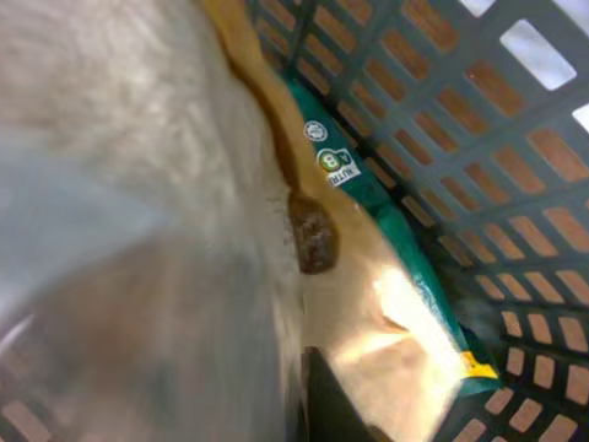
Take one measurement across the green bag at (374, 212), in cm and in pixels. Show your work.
Actual size ≈ 23.7 cm
Opposite edges: (293, 79), (484, 390)
Size in pixels = √((484 − 293)² + (390 − 79)²) = 365 px
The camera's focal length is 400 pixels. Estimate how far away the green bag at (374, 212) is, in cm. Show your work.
Depth = focal length × actual size ÷ size in pixels = 400 × 23.7 ÷ 365 = 26.0 cm
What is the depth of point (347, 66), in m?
0.213
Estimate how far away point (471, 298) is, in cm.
28.0
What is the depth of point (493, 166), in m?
0.186
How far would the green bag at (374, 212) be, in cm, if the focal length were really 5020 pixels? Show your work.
Depth = focal length × actual size ÷ size in pixels = 5020 × 23.7 ÷ 365 = 326.0 cm
